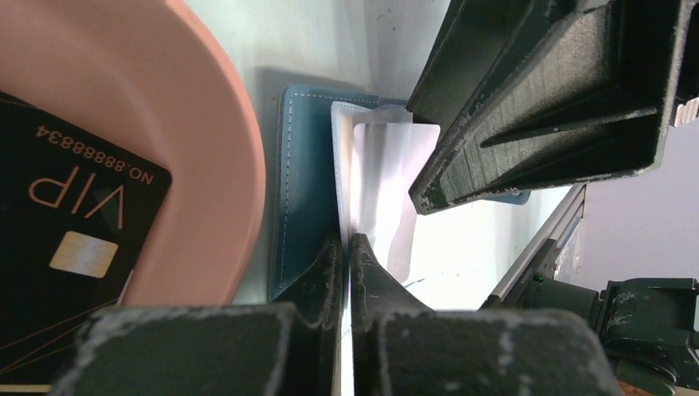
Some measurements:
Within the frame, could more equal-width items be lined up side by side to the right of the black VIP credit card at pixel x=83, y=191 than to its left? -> yes
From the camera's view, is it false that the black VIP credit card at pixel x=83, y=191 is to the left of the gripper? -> no
